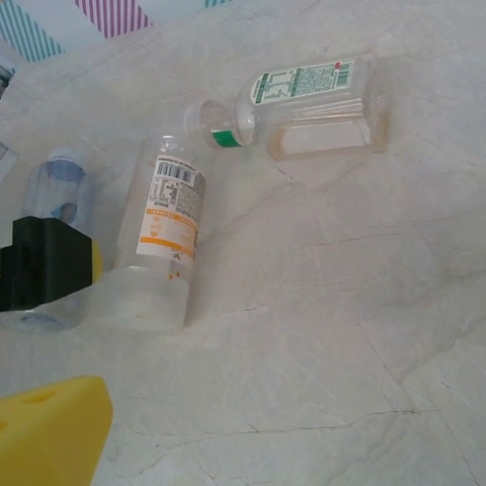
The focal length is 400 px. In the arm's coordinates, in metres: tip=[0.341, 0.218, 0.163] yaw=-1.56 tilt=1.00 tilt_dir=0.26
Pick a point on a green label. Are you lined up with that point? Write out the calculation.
Green label: pixel (323, 78)
Going straight down, the gripper lands at: (403, 429)
Offset right in the image ≈ -0.017 m
Offset up in the image ≈ 0.213 m
Image right, in the arm's axes = (cos(yaw), sin(yaw)) = (cos(-1.56), sin(-1.56)) = (0.011, -1.000)
Image up, in the arm's axes = (-sin(yaw), cos(yaw)) = (1.000, 0.011)
Move = offset right × image right + offset up × image up = -0.017 × (0.011, -1.000) + 0.213 × (1.000, 0.011) = (0.213, 0.019) m
Goal = tip + move = (0.341, 0.218) + (0.213, 0.019) = (0.554, 0.237) m
Distance to move = √(0.213² + 0.019²) = 0.214 m
Lined up (within 0.02 m)? 0.214 ≥ 0.02, so no
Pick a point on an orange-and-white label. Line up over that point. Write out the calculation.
Orange-and-white label: pixel (175, 197)
Going straight down, the gripper lands at: (403, 429)
Offset right in the image ≈ -0.142 m
Offset up in the image ≈ 0.161 m
Image right, in the arm's axes = (cos(yaw), sin(yaw)) = (cos(-1.56), sin(-1.56)) = (0.011, -1.000)
Image up, in the arm's axes = (-sin(yaw), cos(yaw)) = (1.000, 0.011)
Move = offset right × image right + offset up × image up = -0.142 × (0.011, -1.000) + 0.161 × (1.000, 0.011) = (0.159, 0.144) m
Goal = tip + move = (0.341, 0.218) + (0.159, 0.144) = (0.500, 0.362) m
Distance to move = √(0.159² + 0.144²) = 0.215 m
Lined up to begin with (within 0.02 m)? 0.215 ≥ 0.02, so no
